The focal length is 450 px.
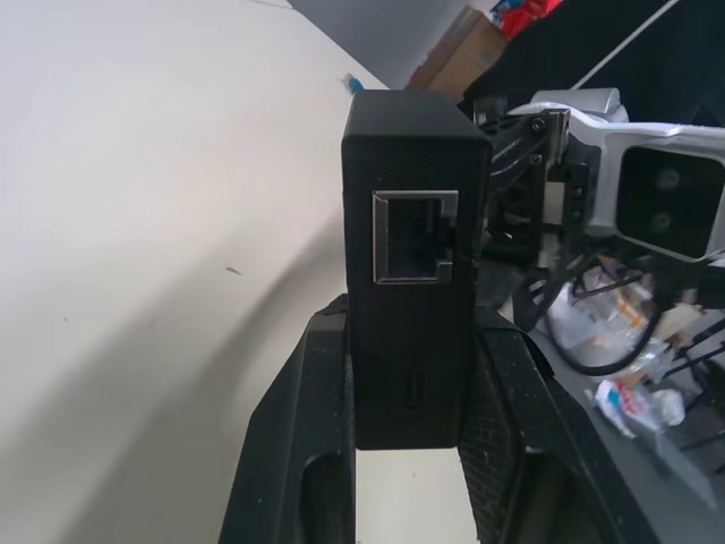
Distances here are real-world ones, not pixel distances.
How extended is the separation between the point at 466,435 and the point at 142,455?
0.118 m

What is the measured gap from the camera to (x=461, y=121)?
0.075m

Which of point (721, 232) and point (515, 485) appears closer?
point (515, 485)

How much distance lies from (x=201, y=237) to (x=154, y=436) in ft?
0.357

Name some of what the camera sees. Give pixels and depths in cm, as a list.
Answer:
- box (414,341): 7.6 cm

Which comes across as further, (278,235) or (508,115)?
(278,235)

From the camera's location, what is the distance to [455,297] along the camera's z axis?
73 millimetres

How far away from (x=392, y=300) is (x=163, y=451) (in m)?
0.121

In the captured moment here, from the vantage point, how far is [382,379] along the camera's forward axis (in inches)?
3.09

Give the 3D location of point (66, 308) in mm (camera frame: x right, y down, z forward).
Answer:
(-109, 13, 162)

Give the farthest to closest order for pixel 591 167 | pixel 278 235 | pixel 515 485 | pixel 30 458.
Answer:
pixel 278 235
pixel 591 167
pixel 30 458
pixel 515 485

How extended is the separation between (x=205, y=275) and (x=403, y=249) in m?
0.165

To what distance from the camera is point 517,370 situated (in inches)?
2.70

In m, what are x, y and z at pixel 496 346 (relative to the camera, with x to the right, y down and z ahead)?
(0.022, 0.012, 0.074)

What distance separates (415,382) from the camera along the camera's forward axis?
7.9 cm

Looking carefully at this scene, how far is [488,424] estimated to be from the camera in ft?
0.224

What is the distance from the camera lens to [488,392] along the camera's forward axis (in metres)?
0.069

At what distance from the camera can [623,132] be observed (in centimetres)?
17.2
